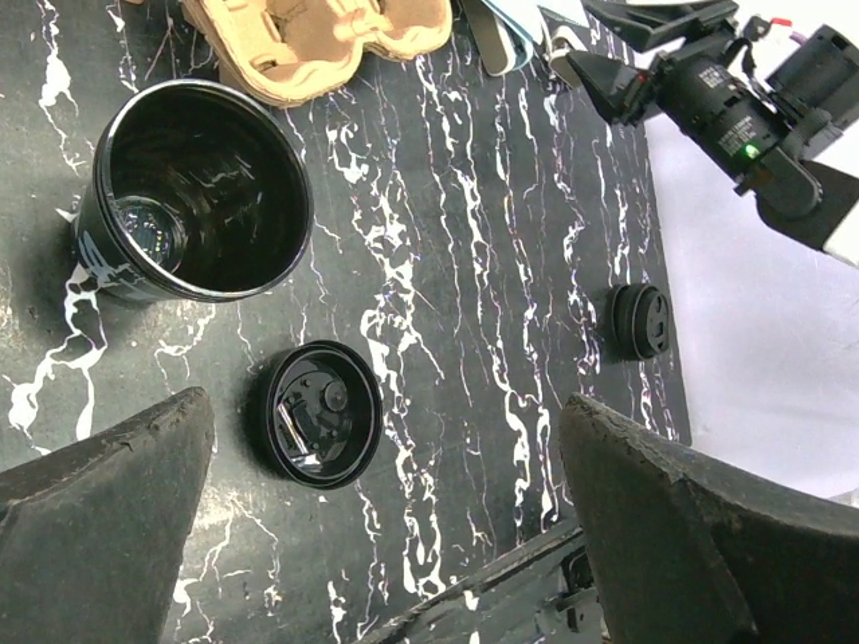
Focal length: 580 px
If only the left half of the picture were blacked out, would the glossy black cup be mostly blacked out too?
Yes.

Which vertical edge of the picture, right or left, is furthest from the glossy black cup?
Right.

